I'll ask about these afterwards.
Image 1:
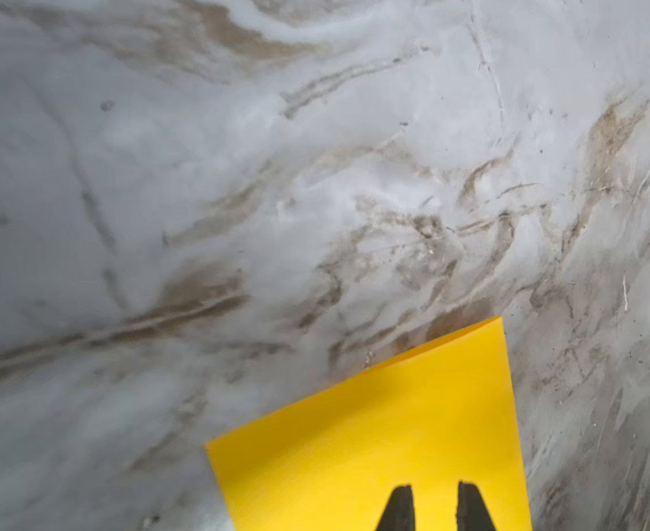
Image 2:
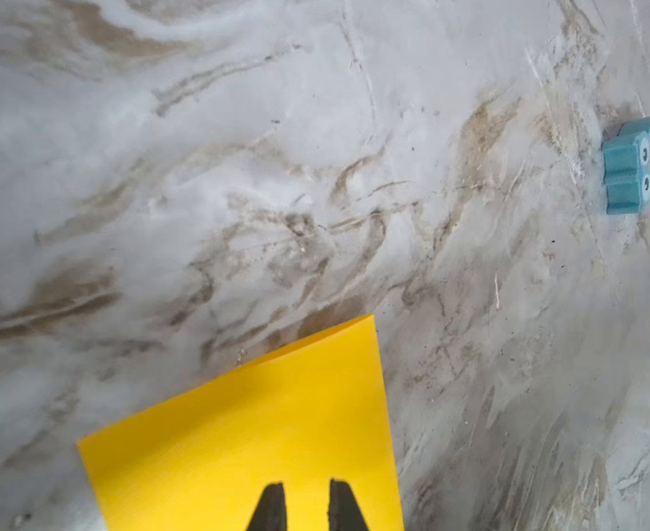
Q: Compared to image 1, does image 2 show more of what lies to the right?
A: yes
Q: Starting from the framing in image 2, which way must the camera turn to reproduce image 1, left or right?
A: left
